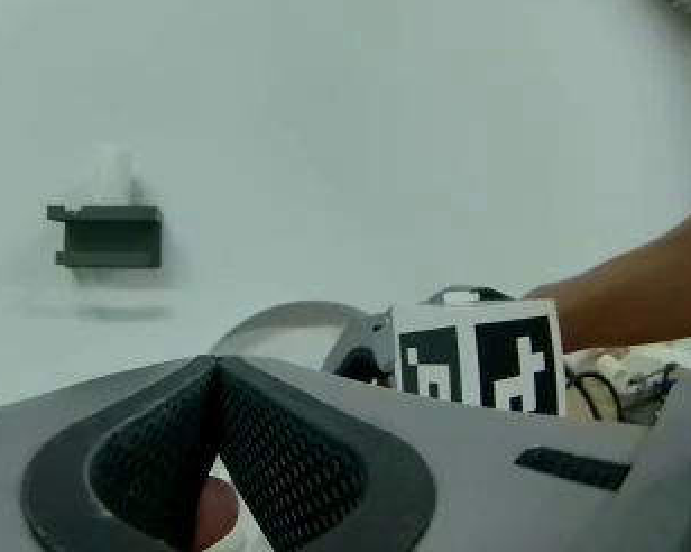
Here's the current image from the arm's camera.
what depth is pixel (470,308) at 165 mm
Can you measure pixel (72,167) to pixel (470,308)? 580 mm
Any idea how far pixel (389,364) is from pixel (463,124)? 698 mm
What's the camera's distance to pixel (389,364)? 230 mm
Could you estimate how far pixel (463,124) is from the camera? 757 mm
